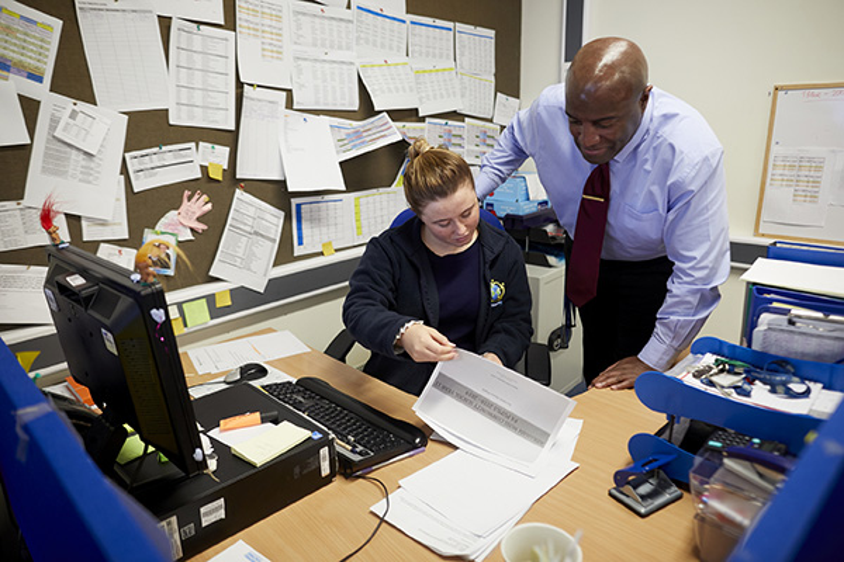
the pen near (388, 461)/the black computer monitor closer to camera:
the black computer monitor
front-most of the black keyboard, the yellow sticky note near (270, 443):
the yellow sticky note
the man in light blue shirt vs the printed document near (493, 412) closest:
the printed document
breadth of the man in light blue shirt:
559 millimetres
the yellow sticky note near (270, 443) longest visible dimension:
124 millimetres
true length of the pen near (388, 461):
135 millimetres
